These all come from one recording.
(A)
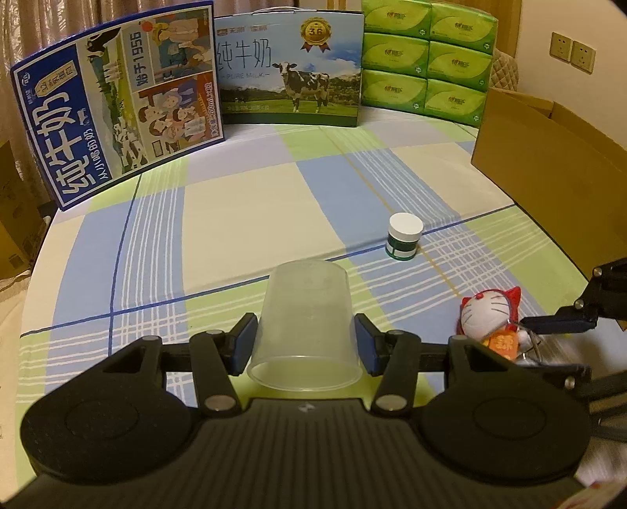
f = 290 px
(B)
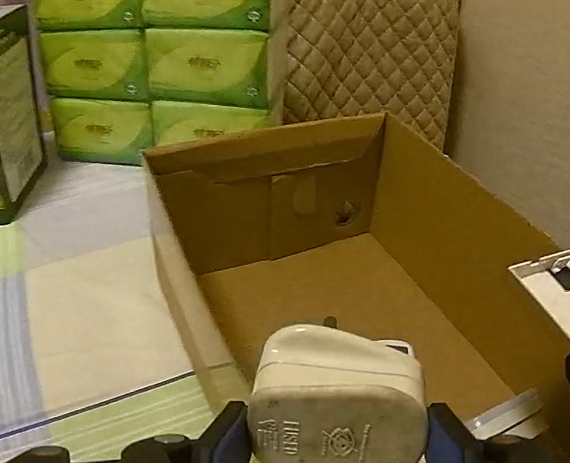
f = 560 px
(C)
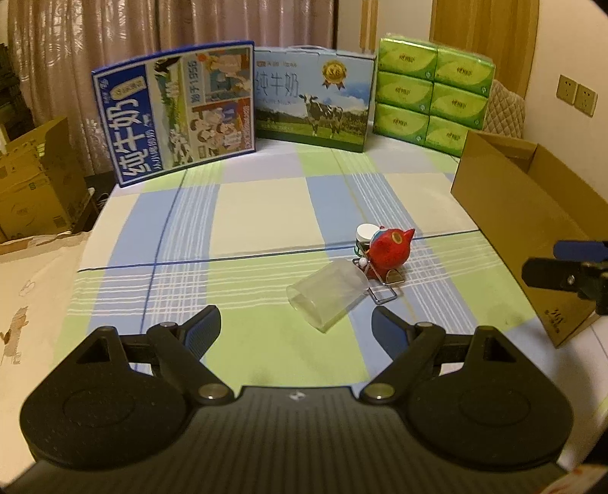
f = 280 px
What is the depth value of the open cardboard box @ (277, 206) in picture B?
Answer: That's 47.7 cm.
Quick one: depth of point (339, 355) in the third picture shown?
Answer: Its depth is about 24.9 cm.
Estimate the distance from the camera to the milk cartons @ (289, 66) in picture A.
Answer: Close to 39.5 cm.
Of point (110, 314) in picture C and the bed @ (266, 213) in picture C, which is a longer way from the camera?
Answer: The bed @ (266, 213) in picture C is further.
